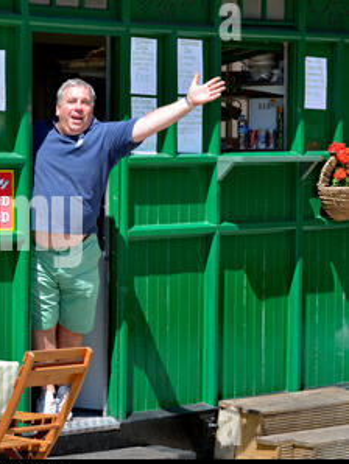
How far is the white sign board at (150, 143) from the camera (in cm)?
1598.2
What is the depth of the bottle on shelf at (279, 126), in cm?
1763.1
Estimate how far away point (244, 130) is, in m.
17.353
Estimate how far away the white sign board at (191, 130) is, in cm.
1647.5
